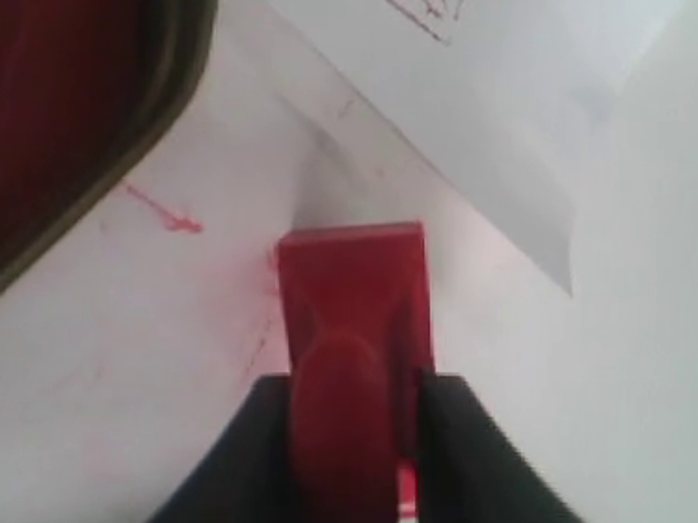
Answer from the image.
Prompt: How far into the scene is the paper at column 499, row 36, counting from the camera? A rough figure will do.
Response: Approx. 176 mm

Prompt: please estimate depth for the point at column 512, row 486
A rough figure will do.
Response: Approx. 89 mm

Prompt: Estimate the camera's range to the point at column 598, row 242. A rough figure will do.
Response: Approx. 200 mm

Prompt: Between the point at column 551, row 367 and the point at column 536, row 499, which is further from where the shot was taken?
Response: The point at column 551, row 367

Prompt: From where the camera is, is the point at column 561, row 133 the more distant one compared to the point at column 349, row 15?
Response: Yes

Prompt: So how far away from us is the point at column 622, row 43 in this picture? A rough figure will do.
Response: Approx. 203 mm

